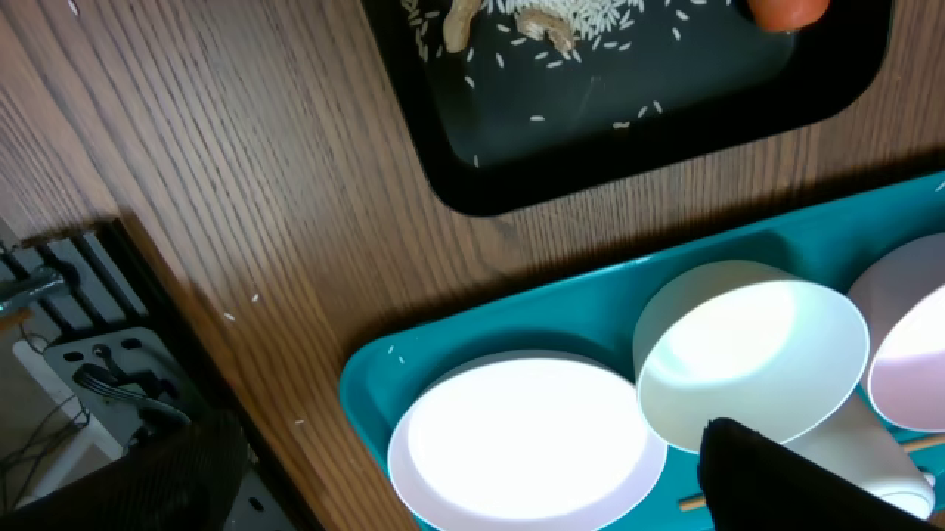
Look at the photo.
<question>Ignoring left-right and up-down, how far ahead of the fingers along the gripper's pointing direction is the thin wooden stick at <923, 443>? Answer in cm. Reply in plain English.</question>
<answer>Looking down the gripper's axis, the fingertips are behind the thin wooden stick at <923, 443> by 17.4 centimeters.</answer>
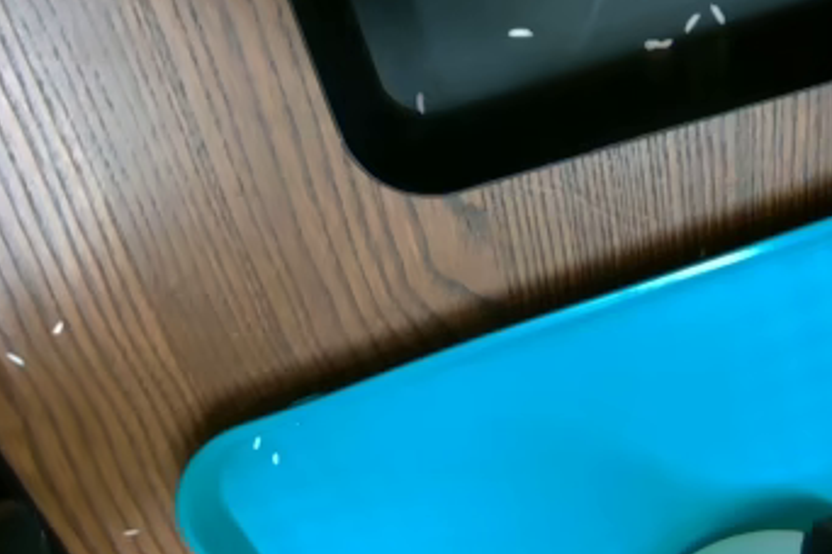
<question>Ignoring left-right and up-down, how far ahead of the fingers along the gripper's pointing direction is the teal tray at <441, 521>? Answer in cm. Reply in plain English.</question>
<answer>Looking down the gripper's axis, the fingertips are behind the teal tray at <441, 521> by 17.8 centimeters.</answer>
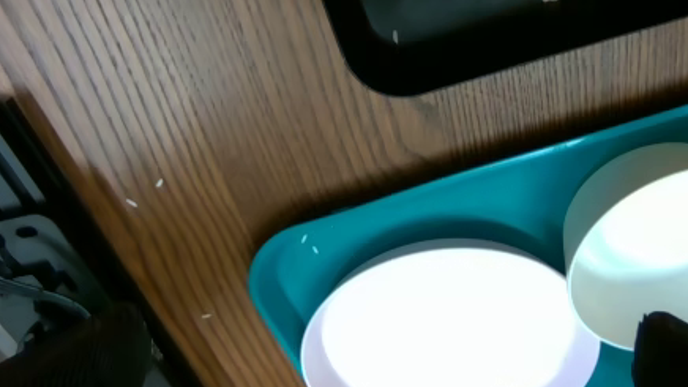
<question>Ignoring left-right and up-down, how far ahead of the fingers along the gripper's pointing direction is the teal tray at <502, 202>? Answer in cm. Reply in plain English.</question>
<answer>Looking down the gripper's axis, the fingertips are behind the teal tray at <502, 202> by 17.6 centimeters.</answer>
